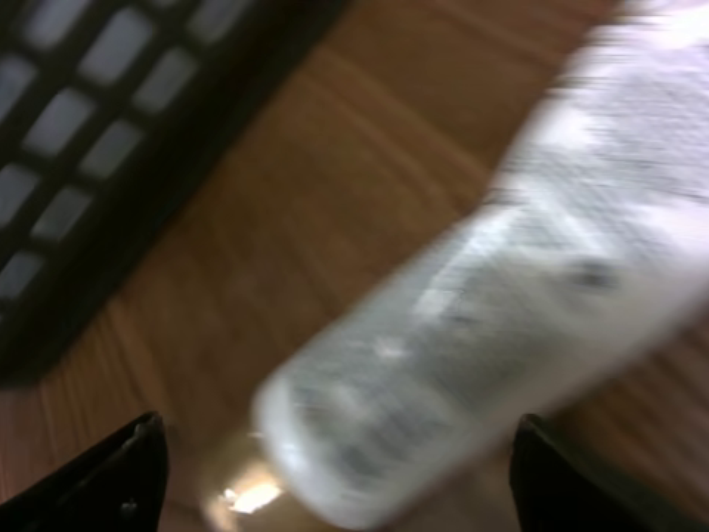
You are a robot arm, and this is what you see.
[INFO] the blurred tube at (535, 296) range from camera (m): 0.107
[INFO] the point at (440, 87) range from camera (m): 0.186
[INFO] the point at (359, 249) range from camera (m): 0.183
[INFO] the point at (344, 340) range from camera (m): 0.123
